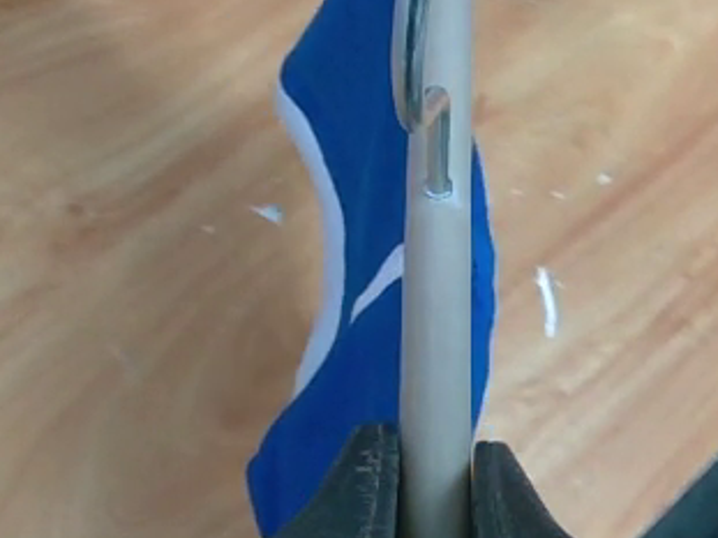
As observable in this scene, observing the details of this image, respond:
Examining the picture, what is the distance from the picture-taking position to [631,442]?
1.504 feet

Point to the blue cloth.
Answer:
(345, 199)

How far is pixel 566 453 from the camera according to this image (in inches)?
17.84

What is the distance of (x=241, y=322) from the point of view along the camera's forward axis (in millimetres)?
451

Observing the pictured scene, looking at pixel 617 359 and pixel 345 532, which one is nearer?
pixel 345 532

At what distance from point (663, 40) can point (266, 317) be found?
0.256m

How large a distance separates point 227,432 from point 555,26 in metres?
0.262

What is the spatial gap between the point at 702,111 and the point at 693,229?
6.6cm

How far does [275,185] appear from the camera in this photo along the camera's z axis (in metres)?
0.470

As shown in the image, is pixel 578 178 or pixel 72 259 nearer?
pixel 72 259

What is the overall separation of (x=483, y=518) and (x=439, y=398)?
0.028m

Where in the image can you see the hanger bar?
(444, 315)

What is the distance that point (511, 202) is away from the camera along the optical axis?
1.585ft

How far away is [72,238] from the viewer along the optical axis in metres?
0.451

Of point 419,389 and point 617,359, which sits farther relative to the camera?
point 617,359

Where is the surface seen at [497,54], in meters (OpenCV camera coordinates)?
(0.071, -0.107, 0.504)

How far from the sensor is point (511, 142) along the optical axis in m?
0.492

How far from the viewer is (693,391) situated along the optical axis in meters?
0.470

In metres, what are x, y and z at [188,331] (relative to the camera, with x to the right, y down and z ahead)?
(-0.074, 0.028, 0.447)
